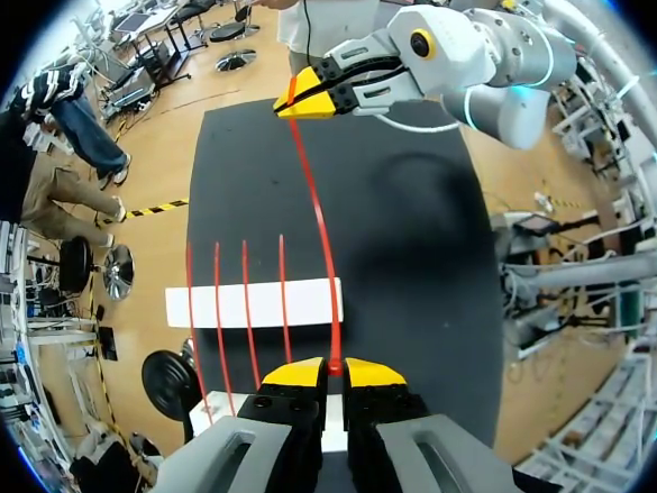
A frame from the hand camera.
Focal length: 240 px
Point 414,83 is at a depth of 0.167 m.
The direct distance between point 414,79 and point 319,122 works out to 0.382 m.
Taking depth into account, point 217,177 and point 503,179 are 1.896 m apart.
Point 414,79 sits 0.163 m from the camera.
